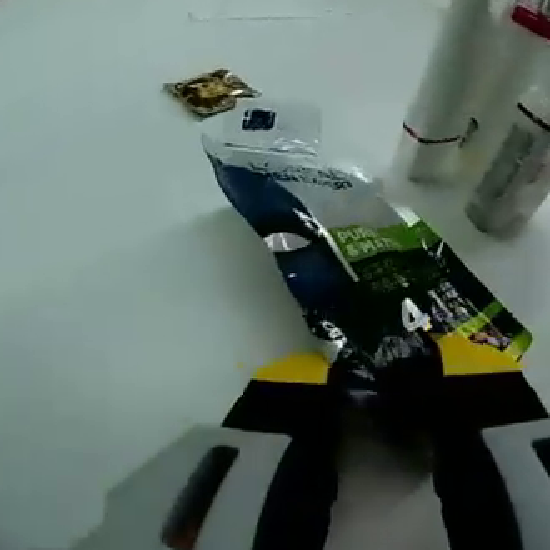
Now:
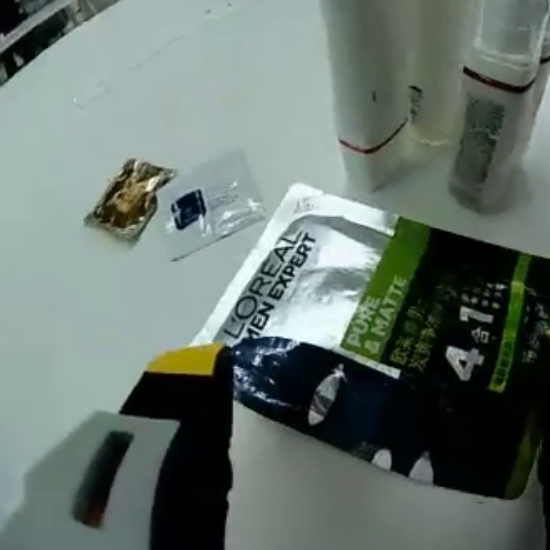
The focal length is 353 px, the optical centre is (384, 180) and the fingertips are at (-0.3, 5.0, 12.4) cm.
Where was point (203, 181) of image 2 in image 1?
[280, 110]
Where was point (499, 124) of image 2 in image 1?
[528, 151]
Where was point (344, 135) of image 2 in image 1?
[409, 121]
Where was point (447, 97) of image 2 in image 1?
[495, 132]
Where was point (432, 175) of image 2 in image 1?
[456, 198]
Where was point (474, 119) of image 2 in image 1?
[510, 143]
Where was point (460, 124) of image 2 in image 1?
[497, 151]
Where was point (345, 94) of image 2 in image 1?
[427, 87]
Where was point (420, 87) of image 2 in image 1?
[478, 122]
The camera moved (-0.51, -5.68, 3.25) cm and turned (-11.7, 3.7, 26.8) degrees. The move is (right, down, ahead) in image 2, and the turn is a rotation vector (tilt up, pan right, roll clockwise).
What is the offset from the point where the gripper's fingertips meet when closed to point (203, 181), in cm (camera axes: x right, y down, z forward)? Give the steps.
Same point in image 1: (280, 110)
Lens distortion: noticeable, but triangulation still works here
Corrected for the turn = (280, 110) rotated by (11.7, -3.7, -26.8) degrees = (210, 97)
Disparity in y = 97 − 181 = -84 px
Pixels from centre = 97 − 180 = -83 px
Depth = (focal length × move down − pixels from centre × move ahead) ÷ disparity = (353 × (-5.68) − (-83) × 3.25) ÷ (-84) = (-2005.04 − (-269.75)) ÷ (-84) = -1735.29 ÷ (-84) = 20.7 cm
Right of the camera ≈ -11.7 cm
Down from the camera ≈ 0.1 cm
Offset = (right, down, depth) − fingertips = (-11.7, 0.1, 20.7) − (-0.3, 5.0, 12.4) = (-11.4, -4.9, 8.3) cm
Between the fingers? no
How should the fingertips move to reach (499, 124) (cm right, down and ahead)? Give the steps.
Same point in image 1: (528, 151)
Lens distortion: small
Corrected for the turn = (528, 151) rotated by (11.7, -3.7, -26.8) degrees = (464, 20)
Disparity in y = 20 − 124 = -104 px
Pixels from centre = 20 − 180 = -160 px
Depth = (focal length × move down − pixels from centre × move ahead) ÷ disparity = (353 × (-5.68) − (-160) × 3.25) ÷ (-104) = (-2005.04 − (-520)) ÷ (-104) = -1485.04 ÷ (-104) = 14.3 cm
Right of the camera ≈ 4.9 cm
Down from the camera ≈ -2.4 cm
Offset = (right, down, depth) − fingertips = (4.9, -2.4, 14.3) − (-0.3, 5.0, 12.4) = (5.2, -7.4, 1.9) cm
Between the fingers? no
